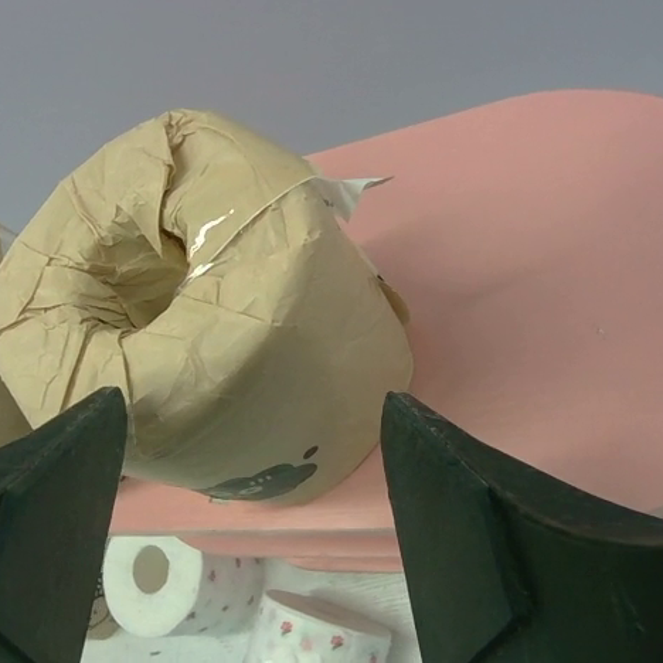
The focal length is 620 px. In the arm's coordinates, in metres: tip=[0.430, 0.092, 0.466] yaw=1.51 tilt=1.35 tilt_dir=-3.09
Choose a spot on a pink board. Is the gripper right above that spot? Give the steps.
Pink board: pixel (619, 343)
Where the gripper would land: (265, 406)
Error right in the image: about 0.089 m
Error up in the image: about 0.034 m
Image right, in the arm's axes = (cos(yaw), sin(yaw)) = (cos(1.51), sin(1.51)) = (0.061, 0.998)
Image up, in the arm's axes = (-sin(yaw), cos(yaw)) = (-0.998, 0.061)
Move = error right * image right + error up * image up = 0.089 * (0.061, 0.998) + 0.034 * (-0.998, 0.061) = (-0.029, 0.091) m
New position = tip + move = (0.430, 0.092) + (-0.029, 0.091) = (0.401, 0.183) m
Distance to move = sqrt((-0.029)^2 + 0.091^2) = 0.096 m
Lined up (within 0.02 m)? 0.096 >= 0.02, so no
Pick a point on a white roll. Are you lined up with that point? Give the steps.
White roll: pixel (182, 591)
Where the gripper would land: (265, 406)
Error right in the image: about -0.253 m
Error up in the image: about -0.029 m
Image right, in the arm's axes = (cos(yaw), sin(yaw)) = (cos(1.51), sin(1.51)) = (0.061, 0.998)
Image up, in the arm's axes = (-sin(yaw), cos(yaw)) = (-0.998, 0.061)
Move = error right * image right + error up * image up = -0.253 * (0.061, 0.998) + (-0.029) * (-0.998, 0.061) = (0.014, -0.254) m
New position = tip + move = (0.430, 0.092) + (0.014, -0.254) = (0.444, -0.162) m
Distance to move = sqrt(0.014^2 + (-0.254)^2) = 0.254 m
Lined up (within 0.02 m)? 0.254 >= 0.02, so no
